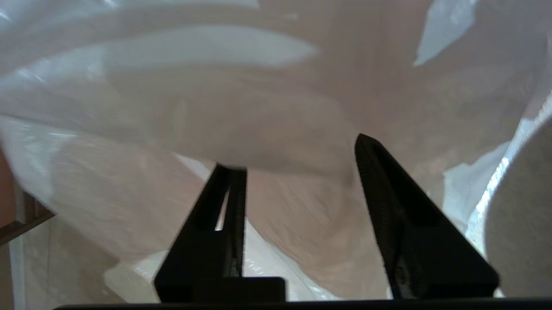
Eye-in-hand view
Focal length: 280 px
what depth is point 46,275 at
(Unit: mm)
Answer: Roughly 513 millimetres.
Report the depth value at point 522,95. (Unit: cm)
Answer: Roughly 18 centimetres.
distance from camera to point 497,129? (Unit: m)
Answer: Roughly 0.19 metres.
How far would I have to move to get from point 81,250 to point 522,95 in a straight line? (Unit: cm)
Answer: Roughly 56 centimetres.
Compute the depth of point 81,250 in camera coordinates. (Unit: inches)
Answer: Roughly 17 inches.
